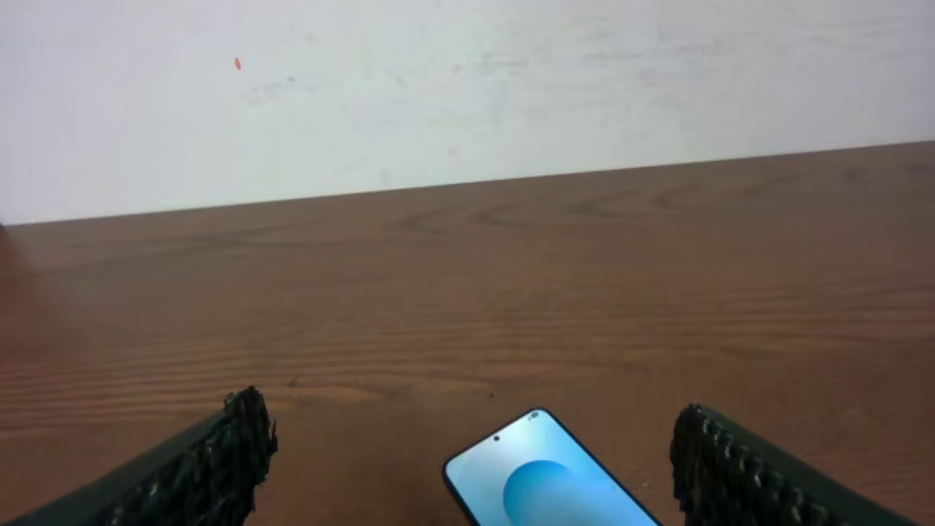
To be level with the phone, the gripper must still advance 10.5 cm.
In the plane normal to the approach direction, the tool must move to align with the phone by 2.8 cm to the right and 14.2 cm down.
